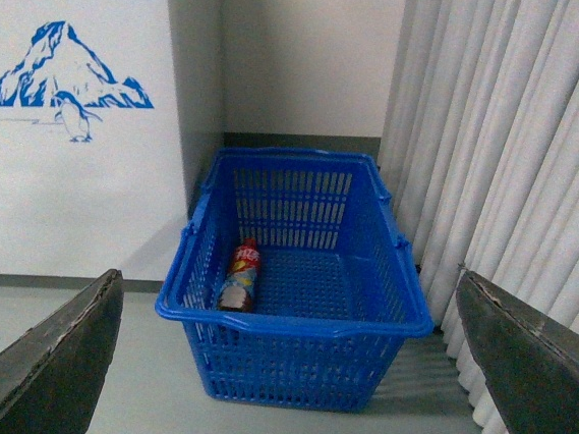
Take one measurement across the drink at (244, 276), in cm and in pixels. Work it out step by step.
Real span ≈ 5.5 cm
Opposite edges: (229, 271), (255, 280)
Span in pixels = sqrt((255 - 229)^2 + (280 - 271)^2) = 28 px
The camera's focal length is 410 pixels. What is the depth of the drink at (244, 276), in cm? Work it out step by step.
Depth = focal length * real span / span in pixels = 410 * 5.5 / 28 = 80.5 cm
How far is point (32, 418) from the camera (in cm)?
6.5
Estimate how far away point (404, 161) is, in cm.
92.0
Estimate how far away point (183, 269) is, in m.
0.581
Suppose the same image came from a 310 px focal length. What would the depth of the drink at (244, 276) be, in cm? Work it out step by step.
Depth = focal length * real span / span in pixels = 310 * 5.5 / 28 = 60.9 cm
